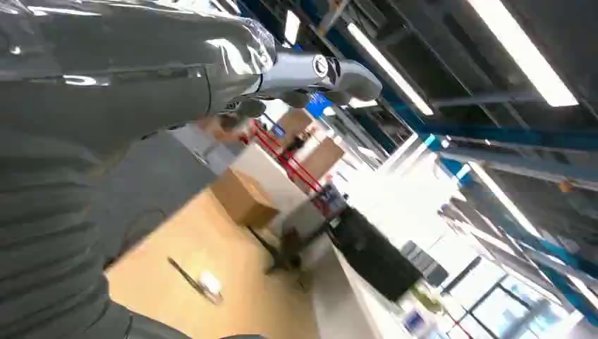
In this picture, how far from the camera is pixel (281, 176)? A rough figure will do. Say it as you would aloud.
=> one hundred forty centimetres
